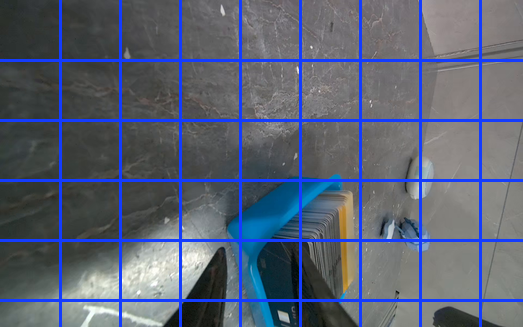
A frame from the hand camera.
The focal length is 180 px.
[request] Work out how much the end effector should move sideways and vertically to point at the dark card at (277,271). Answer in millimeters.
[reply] 11 mm to the right, then 29 mm down.
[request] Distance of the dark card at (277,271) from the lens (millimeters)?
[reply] 118 mm.
